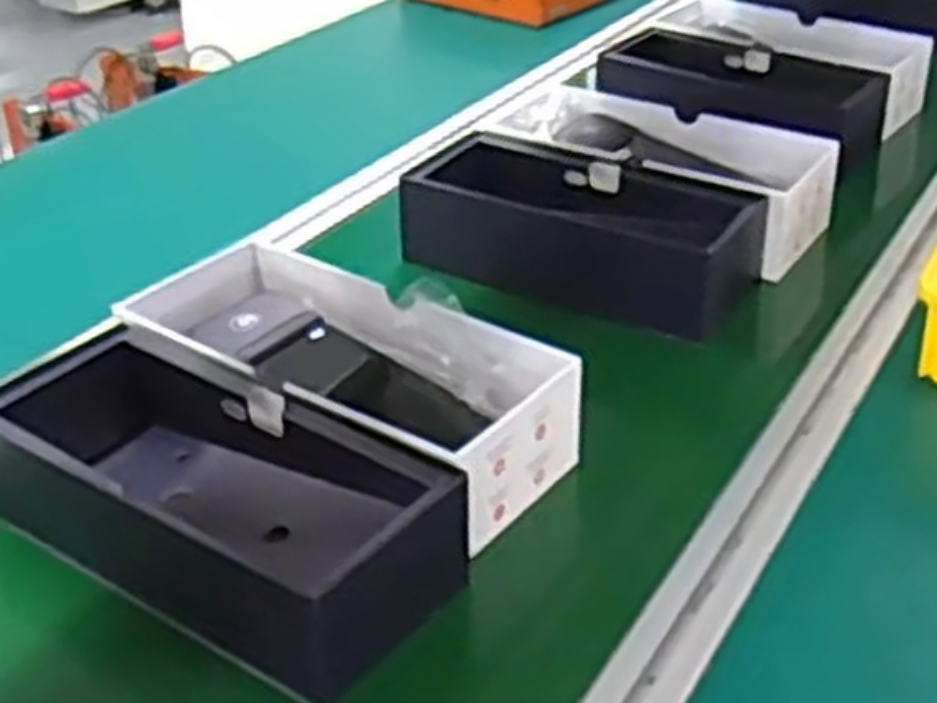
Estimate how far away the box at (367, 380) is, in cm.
74.6
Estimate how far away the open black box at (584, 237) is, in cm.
93.9
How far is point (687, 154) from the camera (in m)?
0.980
